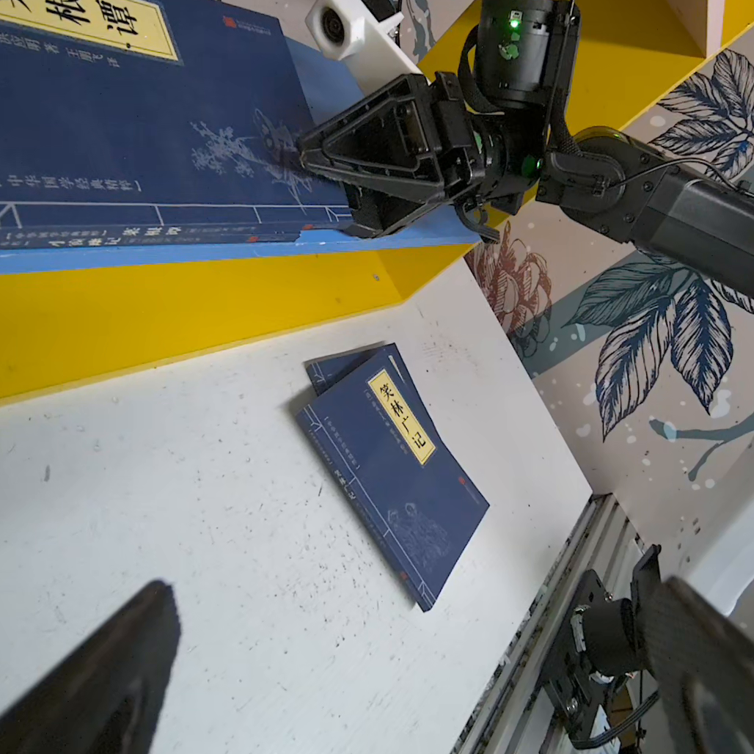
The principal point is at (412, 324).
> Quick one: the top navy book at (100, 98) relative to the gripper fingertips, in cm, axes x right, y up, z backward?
(-13.4, 14.0, -11.9)
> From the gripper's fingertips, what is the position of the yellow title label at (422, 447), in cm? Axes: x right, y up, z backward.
(1.1, -6.9, -40.1)
